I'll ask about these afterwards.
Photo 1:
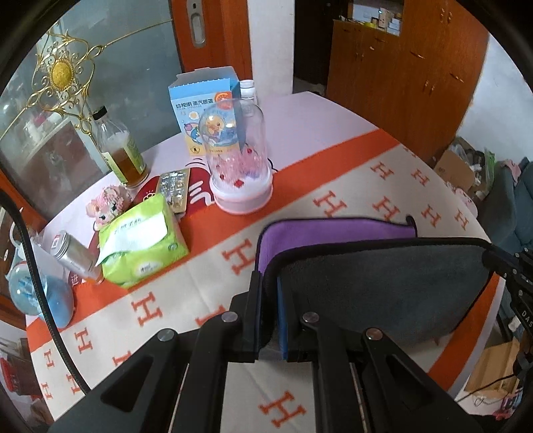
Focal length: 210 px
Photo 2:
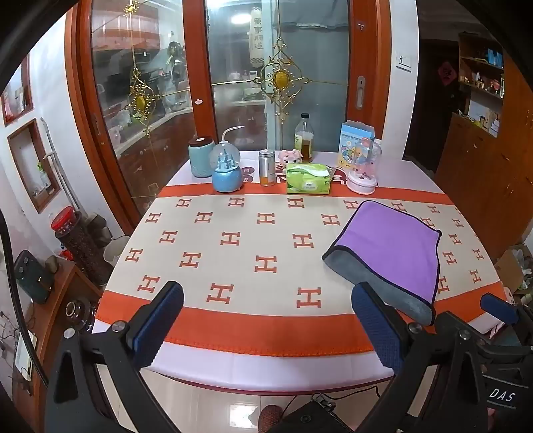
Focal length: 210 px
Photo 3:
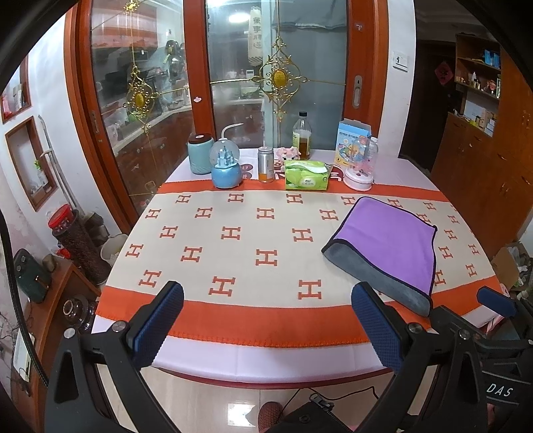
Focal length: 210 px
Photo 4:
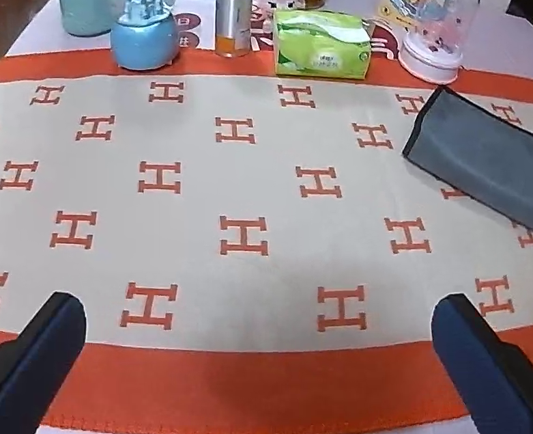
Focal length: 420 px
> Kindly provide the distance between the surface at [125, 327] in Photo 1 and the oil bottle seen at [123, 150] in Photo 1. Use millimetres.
It comes to 329 mm.
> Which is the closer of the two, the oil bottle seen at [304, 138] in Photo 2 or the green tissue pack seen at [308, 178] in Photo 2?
The green tissue pack, I think.
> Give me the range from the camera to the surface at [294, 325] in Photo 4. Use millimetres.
It's 373 mm away.
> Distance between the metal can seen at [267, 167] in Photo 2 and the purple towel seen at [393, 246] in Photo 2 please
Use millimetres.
442 mm
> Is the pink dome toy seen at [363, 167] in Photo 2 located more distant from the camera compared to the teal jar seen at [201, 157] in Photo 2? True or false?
false
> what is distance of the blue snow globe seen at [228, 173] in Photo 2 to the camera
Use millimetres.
About 615 mm from the camera.
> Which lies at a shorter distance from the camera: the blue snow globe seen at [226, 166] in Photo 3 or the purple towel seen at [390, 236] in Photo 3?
The purple towel is closer.
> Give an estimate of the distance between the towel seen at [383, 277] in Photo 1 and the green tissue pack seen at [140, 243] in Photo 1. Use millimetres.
284 mm or so.
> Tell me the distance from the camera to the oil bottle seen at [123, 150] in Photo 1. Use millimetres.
About 320 mm from the camera.
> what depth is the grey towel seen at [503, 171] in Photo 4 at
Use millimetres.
Somewhere near 492 mm.
